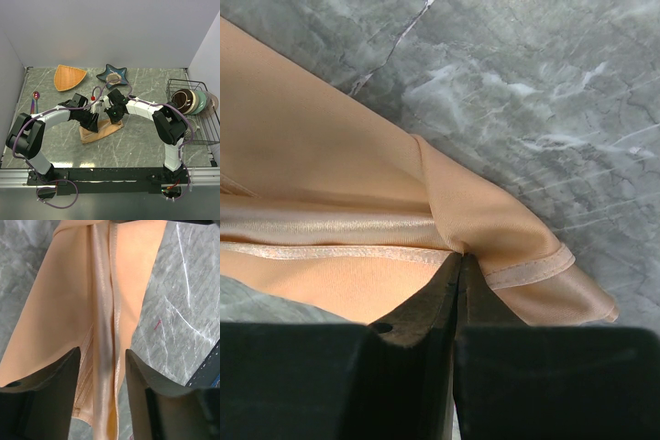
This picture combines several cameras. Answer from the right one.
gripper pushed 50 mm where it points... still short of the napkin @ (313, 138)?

no

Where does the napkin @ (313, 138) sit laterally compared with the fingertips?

Measured sideways from the fingers, the position of the napkin @ (313, 138) is 57 mm to the left.

